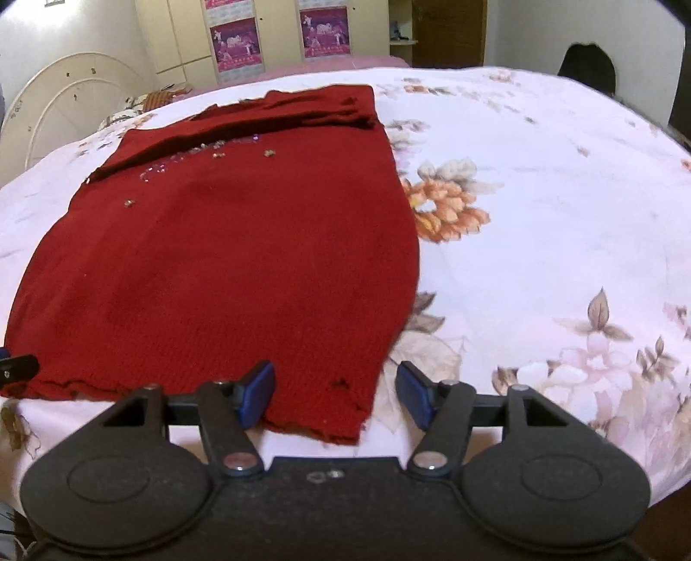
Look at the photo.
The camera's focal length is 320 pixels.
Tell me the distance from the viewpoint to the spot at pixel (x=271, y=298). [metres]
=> 0.19 m
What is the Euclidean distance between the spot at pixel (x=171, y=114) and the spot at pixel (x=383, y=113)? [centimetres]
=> 47 cm
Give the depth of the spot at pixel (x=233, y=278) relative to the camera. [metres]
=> 0.20 m
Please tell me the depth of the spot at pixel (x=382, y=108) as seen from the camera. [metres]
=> 0.43 m
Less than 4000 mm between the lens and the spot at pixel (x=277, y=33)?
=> yes
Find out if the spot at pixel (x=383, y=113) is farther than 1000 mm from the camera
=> no
